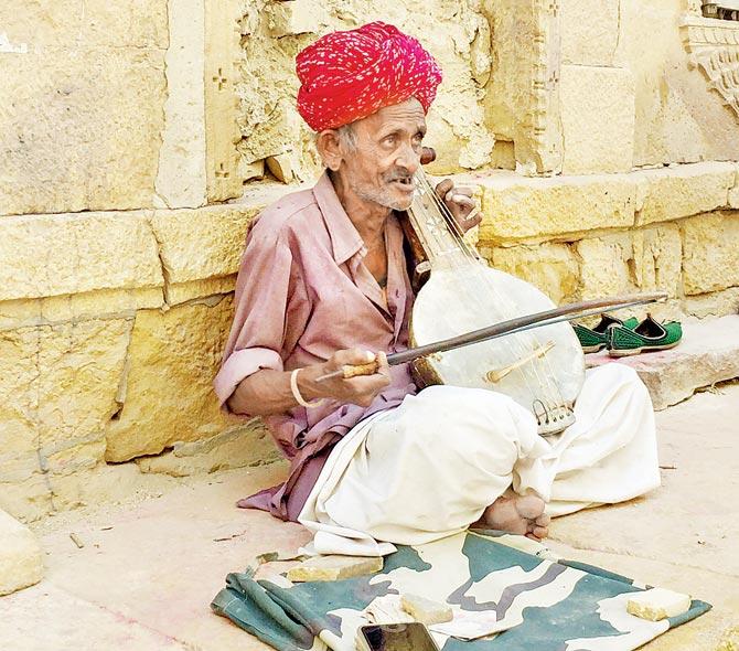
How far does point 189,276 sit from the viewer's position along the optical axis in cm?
336

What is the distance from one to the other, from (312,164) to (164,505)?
4.90ft

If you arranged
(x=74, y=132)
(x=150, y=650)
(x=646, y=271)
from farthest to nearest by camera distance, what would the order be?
(x=646, y=271), (x=74, y=132), (x=150, y=650)

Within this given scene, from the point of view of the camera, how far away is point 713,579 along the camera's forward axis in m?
2.73

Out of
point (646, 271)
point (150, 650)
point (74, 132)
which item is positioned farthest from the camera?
point (646, 271)

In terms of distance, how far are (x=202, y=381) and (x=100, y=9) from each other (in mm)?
1166

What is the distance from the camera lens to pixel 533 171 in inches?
182

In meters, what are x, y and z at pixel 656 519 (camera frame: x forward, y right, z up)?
(3.17, 0.83, -0.56)

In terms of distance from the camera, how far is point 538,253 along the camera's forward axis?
4.59 meters

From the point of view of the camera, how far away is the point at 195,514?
10.7 ft

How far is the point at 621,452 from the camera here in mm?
3355

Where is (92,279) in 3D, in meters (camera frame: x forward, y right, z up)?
(3.13, -0.79, 0.13)

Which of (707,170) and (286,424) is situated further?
(707,170)

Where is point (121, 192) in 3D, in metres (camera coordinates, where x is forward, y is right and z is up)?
(3.25, -0.73, 0.39)

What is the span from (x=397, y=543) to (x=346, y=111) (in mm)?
1216

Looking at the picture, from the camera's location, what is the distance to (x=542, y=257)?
4613 mm

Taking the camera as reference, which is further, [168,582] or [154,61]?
[154,61]

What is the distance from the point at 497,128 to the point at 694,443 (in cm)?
165

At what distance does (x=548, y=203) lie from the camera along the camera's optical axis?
451 centimetres

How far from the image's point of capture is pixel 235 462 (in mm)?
3705

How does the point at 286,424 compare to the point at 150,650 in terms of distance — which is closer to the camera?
the point at 150,650

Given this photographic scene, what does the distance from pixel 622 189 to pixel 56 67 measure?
2.64 meters

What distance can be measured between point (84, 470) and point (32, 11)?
132 centimetres
